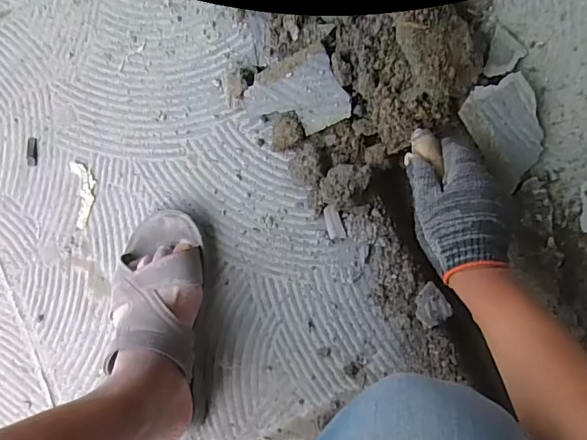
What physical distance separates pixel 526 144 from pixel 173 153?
1.285 feet

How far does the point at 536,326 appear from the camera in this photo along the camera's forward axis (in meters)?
0.371

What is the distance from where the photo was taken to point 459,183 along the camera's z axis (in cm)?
42.7

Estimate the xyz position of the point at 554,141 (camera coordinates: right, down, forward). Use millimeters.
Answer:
(279, -83, 526)

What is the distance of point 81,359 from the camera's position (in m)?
0.601

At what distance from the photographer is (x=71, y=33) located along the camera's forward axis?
1.964 feet

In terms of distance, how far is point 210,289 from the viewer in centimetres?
57.8

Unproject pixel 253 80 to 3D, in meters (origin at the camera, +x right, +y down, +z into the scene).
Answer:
(-0.044, -0.154, 0.542)

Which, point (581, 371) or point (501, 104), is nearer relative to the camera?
point (581, 371)

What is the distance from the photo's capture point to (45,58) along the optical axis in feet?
1.971

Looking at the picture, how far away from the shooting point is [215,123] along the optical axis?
57.5cm

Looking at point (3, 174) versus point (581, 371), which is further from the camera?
point (3, 174)

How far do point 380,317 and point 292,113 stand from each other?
0.247m

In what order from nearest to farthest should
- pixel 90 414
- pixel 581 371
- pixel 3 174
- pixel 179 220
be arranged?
pixel 581 371, pixel 90 414, pixel 179 220, pixel 3 174

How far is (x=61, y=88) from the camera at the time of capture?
0.600 metres

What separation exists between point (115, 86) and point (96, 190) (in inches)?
5.00

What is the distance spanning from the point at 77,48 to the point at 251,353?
1.389ft

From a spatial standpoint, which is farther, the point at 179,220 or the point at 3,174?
the point at 3,174

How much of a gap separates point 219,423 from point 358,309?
21.2 cm

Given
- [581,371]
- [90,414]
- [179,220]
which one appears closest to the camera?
[581,371]

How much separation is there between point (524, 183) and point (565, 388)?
242mm

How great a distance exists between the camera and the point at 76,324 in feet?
1.968

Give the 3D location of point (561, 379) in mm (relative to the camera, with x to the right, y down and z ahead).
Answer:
(187, 111, 343)
